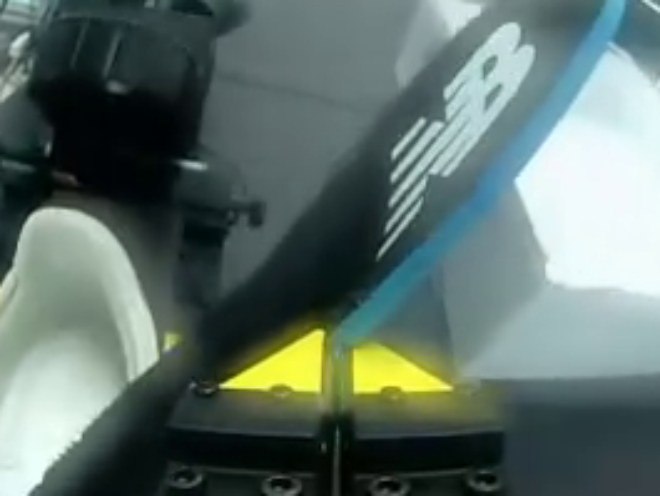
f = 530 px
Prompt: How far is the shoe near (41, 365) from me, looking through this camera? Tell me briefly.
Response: 213 millimeters, roughly.

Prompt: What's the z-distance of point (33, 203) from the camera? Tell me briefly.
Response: Around 232 millimeters.

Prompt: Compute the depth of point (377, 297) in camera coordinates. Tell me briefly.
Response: Depth: 112 millimeters.

